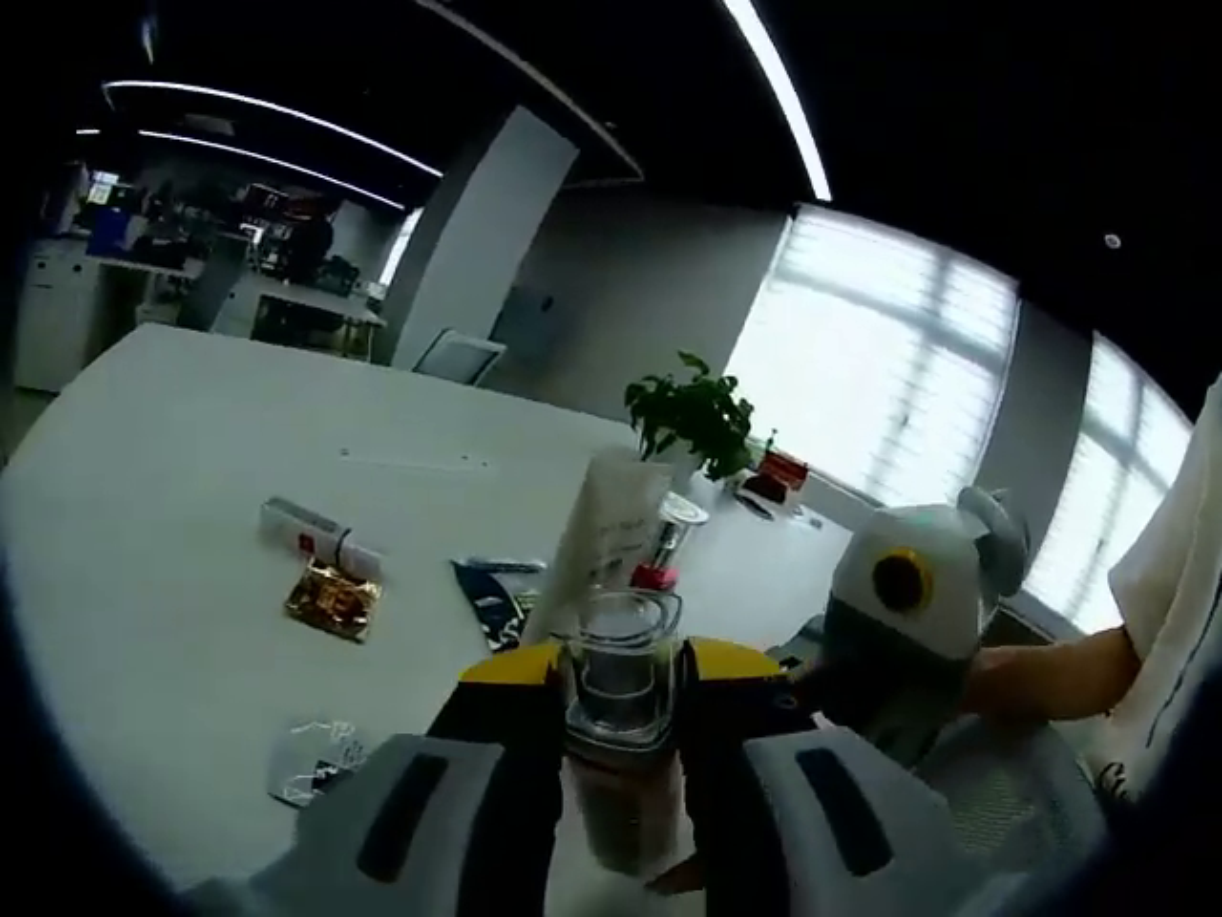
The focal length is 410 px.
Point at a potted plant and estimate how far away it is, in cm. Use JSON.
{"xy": [694, 425], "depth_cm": 99.6}
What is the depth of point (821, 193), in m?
1.826
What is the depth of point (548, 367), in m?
3.191
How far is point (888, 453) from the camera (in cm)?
194.9
